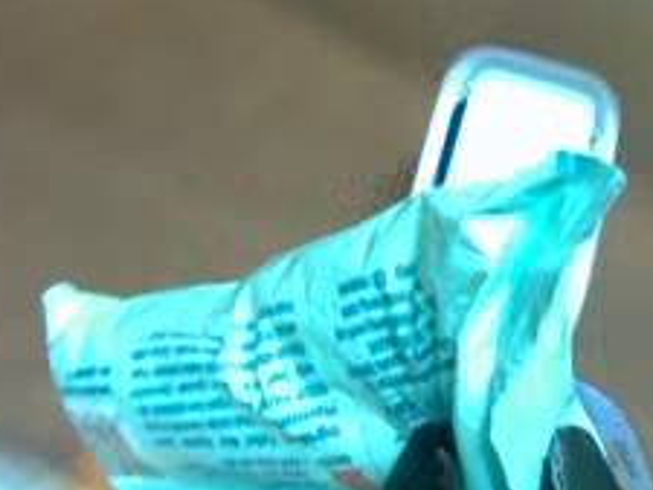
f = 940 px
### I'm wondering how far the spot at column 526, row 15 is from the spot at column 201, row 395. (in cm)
Looks like 45 cm.

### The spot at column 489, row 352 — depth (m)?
Depth: 0.09 m.

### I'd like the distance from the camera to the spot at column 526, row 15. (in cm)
Roughly 52 cm.

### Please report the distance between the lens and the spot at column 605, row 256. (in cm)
About 50 cm from the camera.

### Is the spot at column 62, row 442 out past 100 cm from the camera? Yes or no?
No

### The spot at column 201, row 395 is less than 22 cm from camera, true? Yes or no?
Yes

